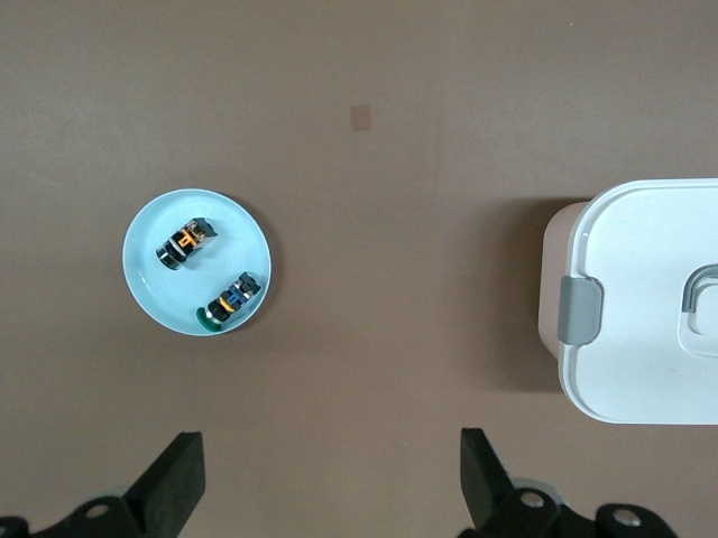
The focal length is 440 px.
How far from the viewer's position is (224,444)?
1.979ft

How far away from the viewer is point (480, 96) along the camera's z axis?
517mm

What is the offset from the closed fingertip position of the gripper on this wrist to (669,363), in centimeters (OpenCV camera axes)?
(30.2, 2.3, 24.6)

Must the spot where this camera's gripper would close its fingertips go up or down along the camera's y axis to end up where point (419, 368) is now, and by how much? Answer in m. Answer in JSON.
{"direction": "down", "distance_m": 0.064}

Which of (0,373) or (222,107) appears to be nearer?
(222,107)

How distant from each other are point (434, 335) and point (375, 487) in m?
0.237

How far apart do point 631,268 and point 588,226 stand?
5.6 cm

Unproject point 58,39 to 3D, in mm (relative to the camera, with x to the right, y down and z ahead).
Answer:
(-360, -278, 512)

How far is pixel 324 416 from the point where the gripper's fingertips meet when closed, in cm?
45.2

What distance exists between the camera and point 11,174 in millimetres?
540

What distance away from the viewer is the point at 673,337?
1.332ft

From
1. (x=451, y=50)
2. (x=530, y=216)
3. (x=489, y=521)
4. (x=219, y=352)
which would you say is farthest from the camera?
(x=219, y=352)

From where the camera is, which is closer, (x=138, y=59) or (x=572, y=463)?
(x=138, y=59)

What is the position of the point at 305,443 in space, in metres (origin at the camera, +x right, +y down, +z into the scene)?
(-0.079, 0.235, 0.602)

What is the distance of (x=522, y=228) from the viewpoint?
1.786ft

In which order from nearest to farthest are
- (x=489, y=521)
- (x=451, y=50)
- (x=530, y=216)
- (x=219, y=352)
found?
(x=489, y=521), (x=451, y=50), (x=530, y=216), (x=219, y=352)

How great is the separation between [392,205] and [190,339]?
31.8 cm

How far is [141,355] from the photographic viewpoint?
581 millimetres

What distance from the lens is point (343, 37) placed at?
1.664ft

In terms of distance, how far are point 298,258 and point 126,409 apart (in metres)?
0.324

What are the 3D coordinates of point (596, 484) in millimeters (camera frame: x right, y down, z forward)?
(330, 298, 608)

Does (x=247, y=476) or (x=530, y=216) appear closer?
(x=530, y=216)

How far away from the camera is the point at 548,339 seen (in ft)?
1.699

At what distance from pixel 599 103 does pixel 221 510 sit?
29.13 inches

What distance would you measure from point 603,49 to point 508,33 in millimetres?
113

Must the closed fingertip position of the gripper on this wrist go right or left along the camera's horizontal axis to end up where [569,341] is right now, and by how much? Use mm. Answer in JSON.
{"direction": "right", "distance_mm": 206}

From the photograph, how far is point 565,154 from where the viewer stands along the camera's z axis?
1.731 feet
